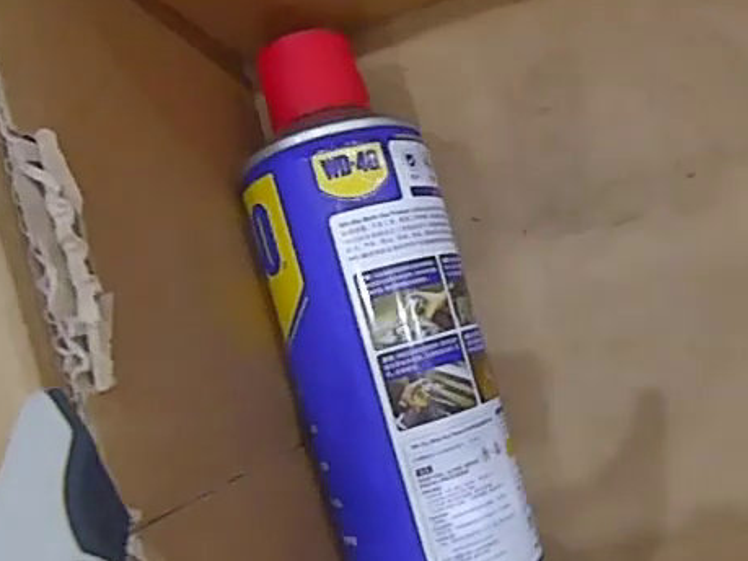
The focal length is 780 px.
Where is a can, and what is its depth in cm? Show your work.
Position in the image: (396, 374)
Edges: (283, 352), (472, 300)
Span in pixels = √((472 − 283)² + (352 − 300)²) = 196 px
Physical span ≈ 6.2 cm
Depth = focal length × physical span ÷ span in pixels = 780 × 6.2 ÷ 196 = 24.7 cm
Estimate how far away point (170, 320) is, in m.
0.195
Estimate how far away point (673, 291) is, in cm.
28.6
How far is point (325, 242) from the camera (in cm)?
23.3
